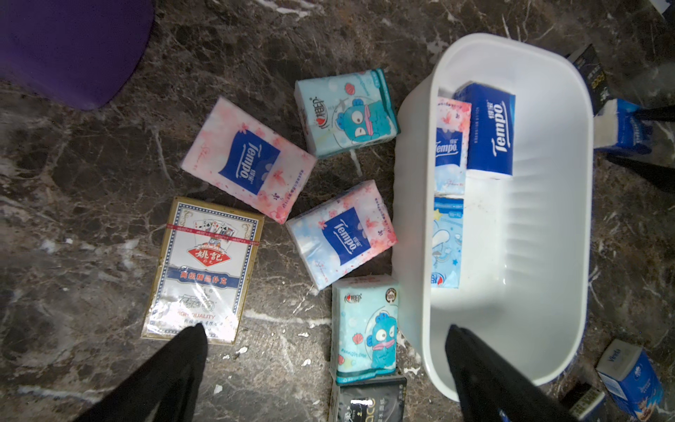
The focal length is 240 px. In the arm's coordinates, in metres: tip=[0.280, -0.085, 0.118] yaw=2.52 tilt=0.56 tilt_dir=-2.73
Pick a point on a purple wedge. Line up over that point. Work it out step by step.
Purple wedge: at (74, 48)
Going straight down, the gripper lands at: (293, 271)
Gap right in the image ≈ -0.118 m
Gap up in the image ≈ 0.127 m
Image right, in the arm's axes = (cos(yaw), sin(yaw)) = (cos(2.52), sin(2.52)) = (-0.813, 0.582)
Image up, in the arm's axes = (-sin(yaw), cos(yaw)) = (-0.582, -0.813)
Move = gap right * image right + gap up * image up = -0.118 * (-0.813, 0.582) + 0.127 * (-0.582, -0.813) = (0.022, -0.172) m
Goal = tip + move = (0.280, -0.085) + (0.022, -0.172) = (0.302, -0.257) m
Distance to move = sqrt(0.022^2 + (-0.172)^2) = 0.173 m
Lined up before moving (within 0.02 m)? 0.173 >= 0.02, so no
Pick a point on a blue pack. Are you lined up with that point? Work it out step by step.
Blue pack: at (488, 128)
Going straight down, the gripper lands at: (293, 271)
Gap right in the image ≈ 0.165 m
Gap up in the image ≈ 0.113 m
Image right, in the arm's axes = (cos(yaw), sin(yaw)) = (cos(2.52), sin(2.52)) = (-0.813, 0.582)
Image up, in the arm's axes = (-sin(yaw), cos(yaw)) = (-0.582, -0.813)
Move = gap right * image right + gap up * image up = 0.165 * (-0.813, 0.582) + 0.113 * (-0.582, -0.813) = (-0.200, 0.004) m
Goal = tip + move = (0.280, -0.085) + (-0.200, 0.004) = (0.080, -0.081) m
Distance to move = sqrt((-0.200)^2 + 0.004^2) = 0.200 m
Lined up (within 0.02 m)? 0.200 >= 0.02, so no
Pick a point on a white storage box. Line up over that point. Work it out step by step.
White storage box: at (529, 256)
Going straight down, the gripper lands at: (293, 271)
Gap right in the image ≈ 0.233 m
Gap up in the image ≈ 0.003 m
Image right, in the arm's axes = (cos(yaw), sin(yaw)) = (cos(2.52), sin(2.52)) = (-0.813, 0.582)
Image up, in the arm's axes = (-sin(yaw), cos(yaw)) = (-0.582, -0.813)
Move = gap right * image right + gap up * image up = 0.233 * (-0.813, 0.582) + 0.003 * (-0.582, -0.813) = (-0.191, 0.133) m
Goal = tip + move = (0.280, -0.085) + (-0.191, 0.133) = (0.089, 0.048) m
Distance to move = sqrt((-0.191)^2 + 0.133^2) = 0.233 m
Lined up before moving (within 0.02 m)? 0.233 >= 0.02, so no
